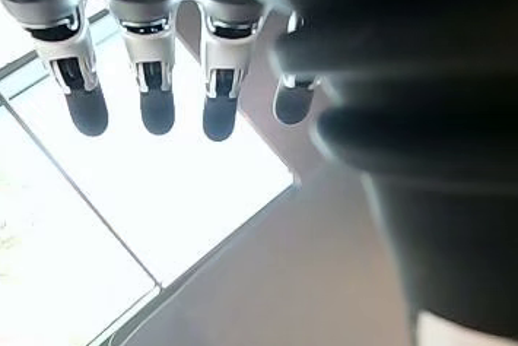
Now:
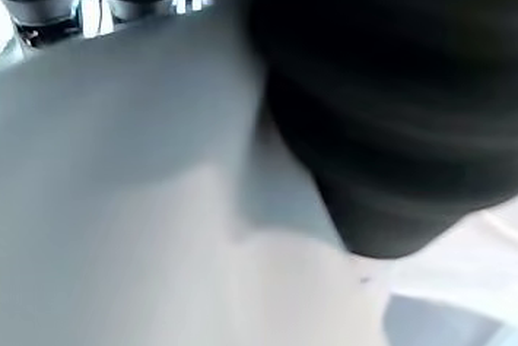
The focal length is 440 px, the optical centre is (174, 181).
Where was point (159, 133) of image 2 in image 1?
out of view
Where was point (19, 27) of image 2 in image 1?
on the gripper
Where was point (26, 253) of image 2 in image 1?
out of view
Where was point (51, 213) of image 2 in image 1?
out of view
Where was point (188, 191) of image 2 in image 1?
out of view
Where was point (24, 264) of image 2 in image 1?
out of view
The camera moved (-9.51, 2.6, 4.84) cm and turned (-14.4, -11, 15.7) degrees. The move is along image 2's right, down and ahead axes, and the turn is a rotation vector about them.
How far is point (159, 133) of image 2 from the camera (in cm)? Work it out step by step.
Match in image 1: out of view, so can't triangulate
Depth ≈ 7.6 cm
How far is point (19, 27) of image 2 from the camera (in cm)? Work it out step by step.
Match in image 1: it moves with the camera, so can't triangulate
Depth ≈ 10.3 cm
